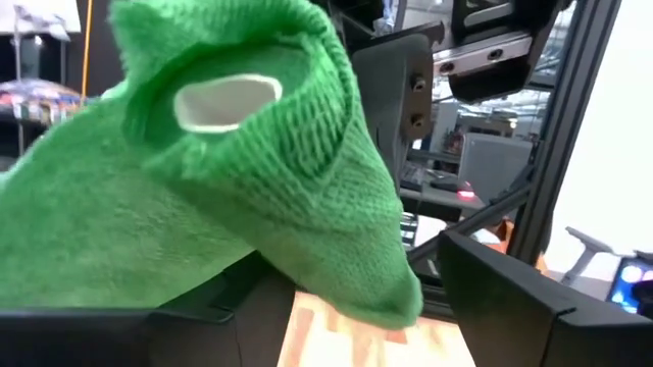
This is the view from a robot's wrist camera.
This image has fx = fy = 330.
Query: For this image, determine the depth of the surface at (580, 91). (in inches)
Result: 17.2 inches
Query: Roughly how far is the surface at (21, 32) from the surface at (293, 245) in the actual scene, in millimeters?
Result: 4573 millimeters
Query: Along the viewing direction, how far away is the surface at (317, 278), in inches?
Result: 3.1 inches
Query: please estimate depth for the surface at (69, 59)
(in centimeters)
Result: 329.1 centimeters
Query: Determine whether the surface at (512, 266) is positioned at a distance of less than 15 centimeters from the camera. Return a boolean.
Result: true
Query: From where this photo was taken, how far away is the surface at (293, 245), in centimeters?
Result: 7.2 centimeters
